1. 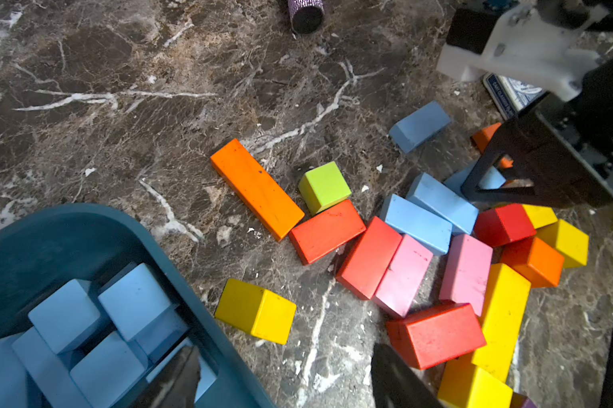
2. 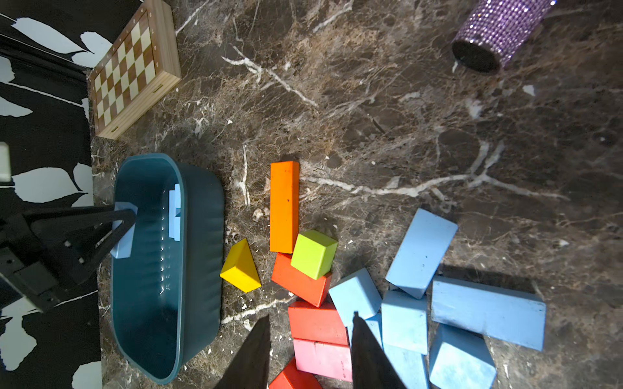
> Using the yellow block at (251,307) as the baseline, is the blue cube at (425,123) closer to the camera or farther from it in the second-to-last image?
Farther.
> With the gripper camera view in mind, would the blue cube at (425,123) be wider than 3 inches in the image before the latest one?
No.
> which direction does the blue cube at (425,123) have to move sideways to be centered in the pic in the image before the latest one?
Left.
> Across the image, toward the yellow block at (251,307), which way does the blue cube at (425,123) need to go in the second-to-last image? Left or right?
Left.
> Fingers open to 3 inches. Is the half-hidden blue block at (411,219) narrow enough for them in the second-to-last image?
Yes.
